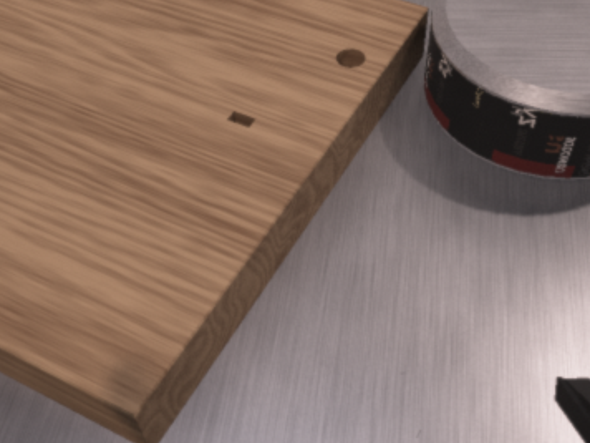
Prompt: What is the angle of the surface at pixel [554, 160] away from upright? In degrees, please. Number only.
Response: 0

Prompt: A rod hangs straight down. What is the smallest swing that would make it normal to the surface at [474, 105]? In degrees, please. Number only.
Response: 90

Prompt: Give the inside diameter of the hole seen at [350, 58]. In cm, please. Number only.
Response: 1.0

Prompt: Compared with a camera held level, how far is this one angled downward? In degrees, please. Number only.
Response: 50

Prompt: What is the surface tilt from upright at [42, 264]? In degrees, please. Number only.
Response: 90

